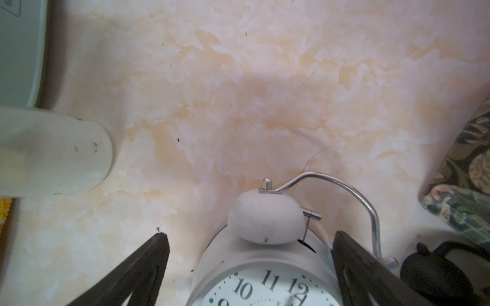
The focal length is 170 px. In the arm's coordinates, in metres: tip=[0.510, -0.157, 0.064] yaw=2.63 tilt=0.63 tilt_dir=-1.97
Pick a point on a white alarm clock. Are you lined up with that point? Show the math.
White alarm clock: pixel (265, 281)
Going straight down, the gripper lands at: (252, 220)
Gap right in the image ≈ 0.009 m
Gap up in the image ≈ -0.014 m
Image right, in the arm's axes = (cos(yaw), sin(yaw)) = (cos(2.63), sin(2.63)) = (-0.872, 0.490)
Image up, in the arm's axes = (-sin(yaw), cos(yaw)) = (-0.490, -0.872)
Move = gap right × image right + gap up × image up = 0.009 × (-0.872, 0.490) + (-0.014) × (-0.490, -0.872) = (-0.001, 0.017) m
New position = tip + move = (0.510, -0.157) + (-0.001, 0.017) = (0.509, -0.140) m
Distance to move = √((-0.001)² + 0.017²) = 0.017 m
Lined up (within 0.02 m)? 0.017 < 0.02, so yes
